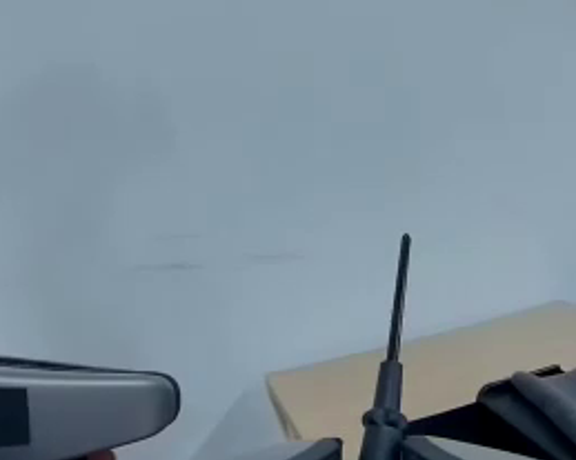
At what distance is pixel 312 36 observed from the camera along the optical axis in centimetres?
66.1

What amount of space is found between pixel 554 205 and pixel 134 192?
44.94 inches

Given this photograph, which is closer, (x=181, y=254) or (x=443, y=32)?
(x=181, y=254)

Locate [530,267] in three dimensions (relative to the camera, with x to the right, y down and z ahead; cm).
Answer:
(71.9, 10.4, 82.6)

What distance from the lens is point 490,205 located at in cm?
78.3

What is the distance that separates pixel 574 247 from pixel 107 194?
1.337 meters

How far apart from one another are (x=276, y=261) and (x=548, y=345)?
59.3 cm

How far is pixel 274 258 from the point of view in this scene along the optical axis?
647 millimetres

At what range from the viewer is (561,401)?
0.772ft

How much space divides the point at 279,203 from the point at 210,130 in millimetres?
182

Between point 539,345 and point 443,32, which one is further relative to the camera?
point 443,32

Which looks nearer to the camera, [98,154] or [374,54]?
[98,154]

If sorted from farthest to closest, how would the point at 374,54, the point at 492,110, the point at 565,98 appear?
the point at 565,98
the point at 492,110
the point at 374,54

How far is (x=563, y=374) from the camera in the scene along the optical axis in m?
0.286

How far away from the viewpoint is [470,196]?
765 millimetres

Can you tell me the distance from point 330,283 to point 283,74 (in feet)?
1.395

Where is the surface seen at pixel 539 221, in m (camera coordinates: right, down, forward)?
(0.758, -0.044, 0.838)

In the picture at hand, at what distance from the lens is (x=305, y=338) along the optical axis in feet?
2.160

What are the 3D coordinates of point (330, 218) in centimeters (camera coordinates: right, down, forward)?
(8.3, -2.3, 67.3)

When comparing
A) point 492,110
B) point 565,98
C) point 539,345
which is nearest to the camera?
point 539,345

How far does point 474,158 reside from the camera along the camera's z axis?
2.521ft

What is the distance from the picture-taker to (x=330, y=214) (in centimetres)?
67.3

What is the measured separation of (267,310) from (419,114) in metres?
0.551
